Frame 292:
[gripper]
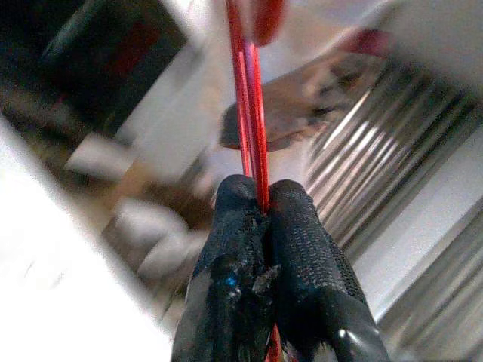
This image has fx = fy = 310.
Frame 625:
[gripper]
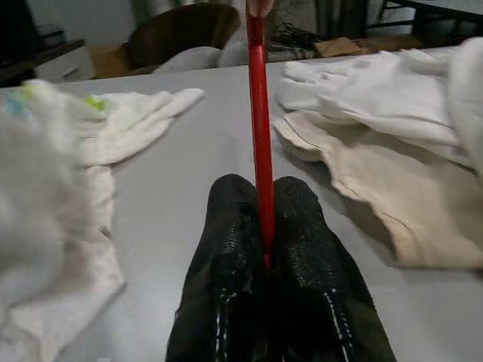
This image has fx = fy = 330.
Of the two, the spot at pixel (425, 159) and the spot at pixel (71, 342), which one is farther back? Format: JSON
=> {"value": "spot at pixel (425, 159)"}
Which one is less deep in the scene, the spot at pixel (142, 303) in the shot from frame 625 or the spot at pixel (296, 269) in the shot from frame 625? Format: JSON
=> {"value": "spot at pixel (296, 269) in the shot from frame 625"}
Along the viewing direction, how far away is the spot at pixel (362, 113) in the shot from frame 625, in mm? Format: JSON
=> {"value_mm": 268}
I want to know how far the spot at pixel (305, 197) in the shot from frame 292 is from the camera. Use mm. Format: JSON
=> {"value_mm": 86}
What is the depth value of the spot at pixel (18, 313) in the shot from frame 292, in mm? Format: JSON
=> {"value_mm": 353}
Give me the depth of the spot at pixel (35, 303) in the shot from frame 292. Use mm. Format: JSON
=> {"value_mm": 388}
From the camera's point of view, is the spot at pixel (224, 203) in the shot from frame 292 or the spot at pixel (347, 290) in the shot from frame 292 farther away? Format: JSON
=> {"value": "spot at pixel (224, 203) in the shot from frame 292"}
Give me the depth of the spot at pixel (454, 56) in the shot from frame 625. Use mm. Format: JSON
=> {"value_mm": 261}
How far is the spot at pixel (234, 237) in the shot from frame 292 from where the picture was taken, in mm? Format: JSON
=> {"value_mm": 67}
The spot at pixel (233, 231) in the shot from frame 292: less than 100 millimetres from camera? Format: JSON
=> {"value": true}
